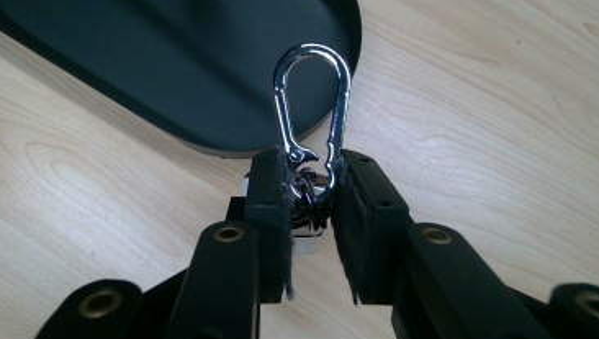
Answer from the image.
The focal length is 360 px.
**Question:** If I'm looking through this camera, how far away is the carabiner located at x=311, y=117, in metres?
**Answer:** 0.240 m

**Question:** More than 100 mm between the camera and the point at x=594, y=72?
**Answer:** Yes

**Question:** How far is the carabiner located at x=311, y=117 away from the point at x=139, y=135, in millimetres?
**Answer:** 115 mm

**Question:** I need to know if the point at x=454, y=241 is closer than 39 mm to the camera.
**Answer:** No

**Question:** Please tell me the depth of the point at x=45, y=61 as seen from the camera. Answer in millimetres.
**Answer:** 232 mm

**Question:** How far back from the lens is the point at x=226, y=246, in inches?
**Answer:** 2.7 in

